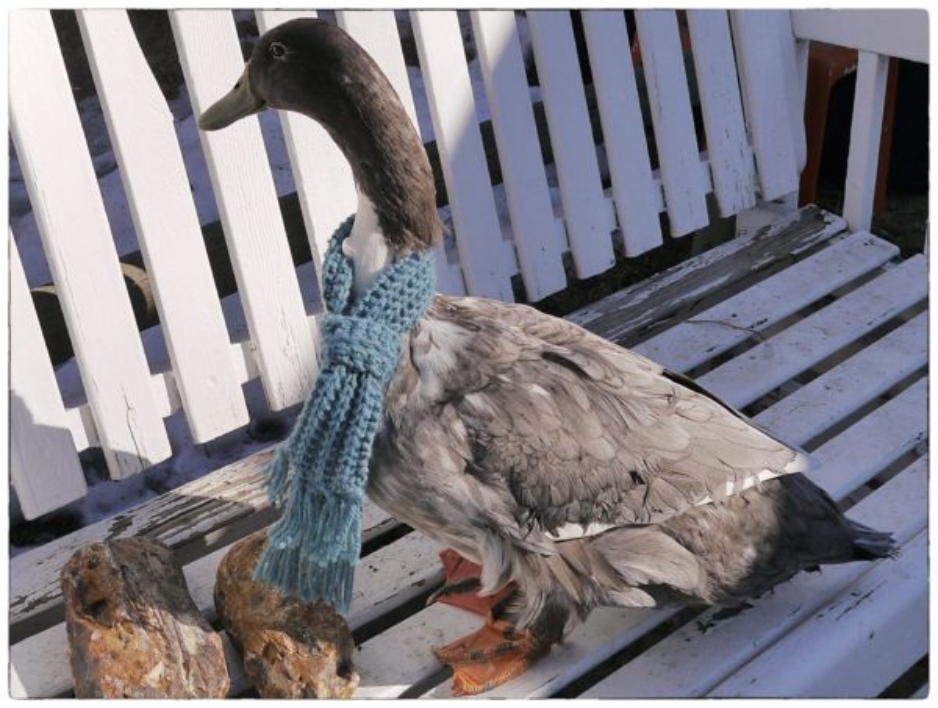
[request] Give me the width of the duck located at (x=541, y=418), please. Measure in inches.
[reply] The duck located at (x=541, y=418): about 7.1 inches.
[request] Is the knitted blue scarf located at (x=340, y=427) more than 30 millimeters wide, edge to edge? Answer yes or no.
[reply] Yes.
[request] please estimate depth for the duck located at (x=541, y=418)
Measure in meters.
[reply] The camera is 1.274 meters from the duck located at (x=541, y=418).
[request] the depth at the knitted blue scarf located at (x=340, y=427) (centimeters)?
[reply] Around 126.2 centimeters.
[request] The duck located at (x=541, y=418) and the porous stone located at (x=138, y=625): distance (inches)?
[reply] It comes to 12.2 inches.
